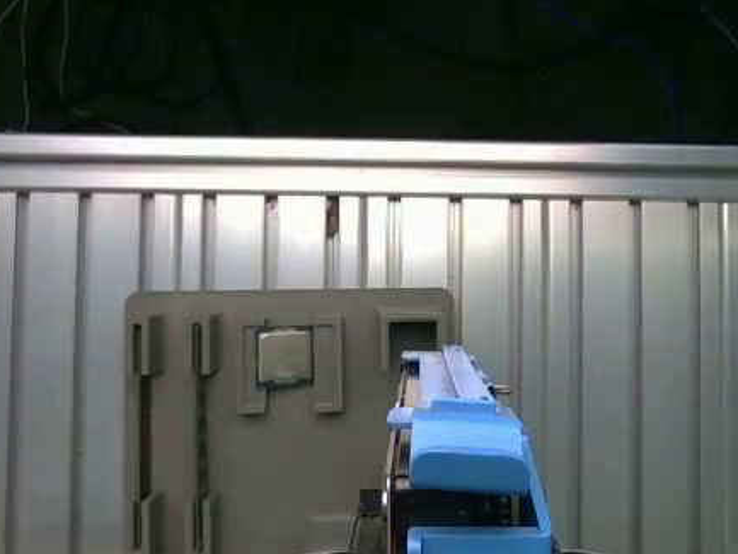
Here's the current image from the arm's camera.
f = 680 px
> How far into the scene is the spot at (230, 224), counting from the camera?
442 millimetres
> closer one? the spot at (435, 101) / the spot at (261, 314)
the spot at (261, 314)
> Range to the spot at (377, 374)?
427 millimetres
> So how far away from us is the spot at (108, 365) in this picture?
442 millimetres
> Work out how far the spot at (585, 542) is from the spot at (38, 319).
380 millimetres
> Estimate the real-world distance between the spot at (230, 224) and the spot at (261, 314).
63 millimetres
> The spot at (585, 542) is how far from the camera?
433 millimetres
